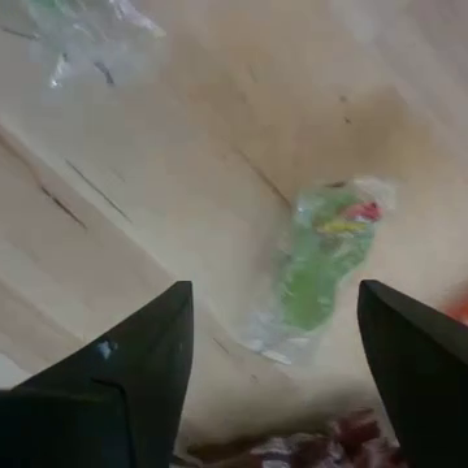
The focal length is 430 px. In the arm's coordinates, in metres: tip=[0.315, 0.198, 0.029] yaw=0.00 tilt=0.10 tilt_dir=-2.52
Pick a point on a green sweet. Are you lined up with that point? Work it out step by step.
Green sweet: pixel (317, 265)
Where the gripper would land: (288, 251)
Gap right in the image ~ 0.009 m
Gap up in the image ~ -0.003 m
Image right, in the arm's axes = (cos(yaw), sin(yaw)) = (cos(0.00), sin(0.00)) = (1.000, 0.000)
Image up, in the arm's axes = (-sin(yaw), cos(yaw)) = (0.000, 1.000)
Move = gap right * image right + gap up * image up = 0.009 * (1.000, 0.000) + (-0.003) * (0.000, 1.000) = (0.009, -0.003) m
Goal = tip + move = (0.315, 0.198) + (0.009, -0.003) = (0.324, 0.195) m
Length of the move = sqrt(0.009**2 + (-0.003)**2) = 0.009 m
Lined up (within 0.02 m)? 0.009 < 0.02, so yes
